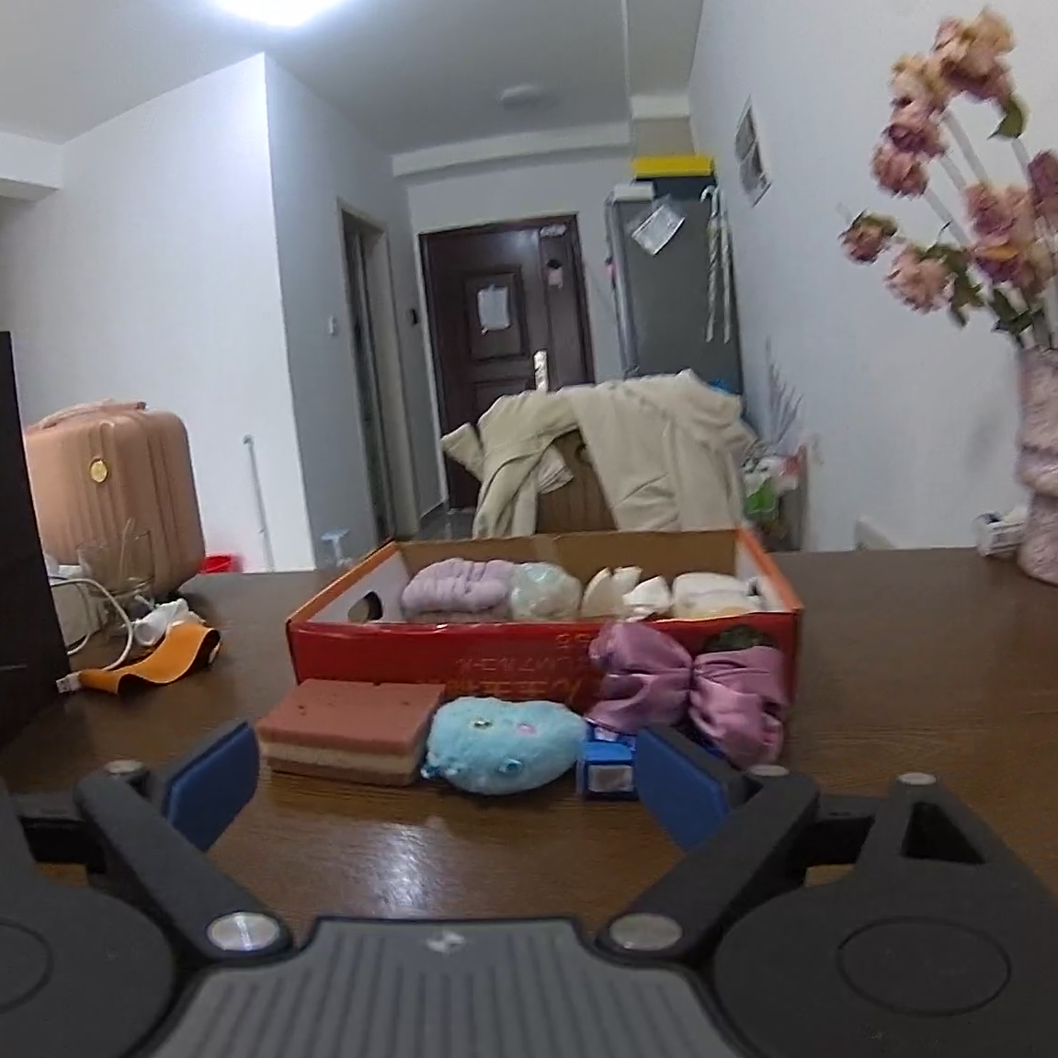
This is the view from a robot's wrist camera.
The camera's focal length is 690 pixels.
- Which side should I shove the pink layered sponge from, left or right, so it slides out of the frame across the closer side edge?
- Right
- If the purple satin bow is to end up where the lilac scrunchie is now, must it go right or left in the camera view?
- Left
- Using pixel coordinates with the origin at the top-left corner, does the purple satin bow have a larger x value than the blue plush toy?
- Yes
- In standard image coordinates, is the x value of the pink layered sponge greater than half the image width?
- No
